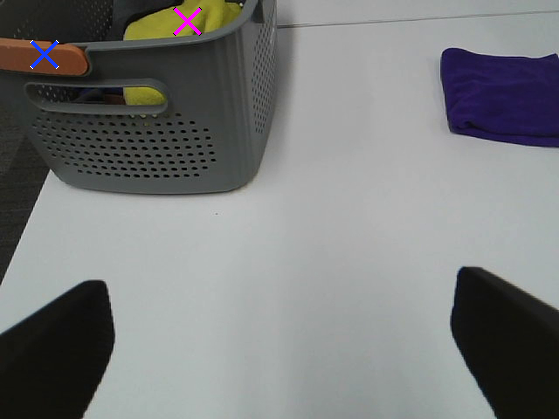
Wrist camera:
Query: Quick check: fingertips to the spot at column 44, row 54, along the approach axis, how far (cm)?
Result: 24.1 cm
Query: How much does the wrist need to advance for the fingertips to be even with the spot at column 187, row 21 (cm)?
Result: 41.3 cm
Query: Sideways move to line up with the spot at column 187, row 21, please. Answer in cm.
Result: 9.3 cm left
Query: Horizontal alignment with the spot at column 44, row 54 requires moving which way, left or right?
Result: left
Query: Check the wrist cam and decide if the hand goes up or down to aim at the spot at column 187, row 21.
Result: up
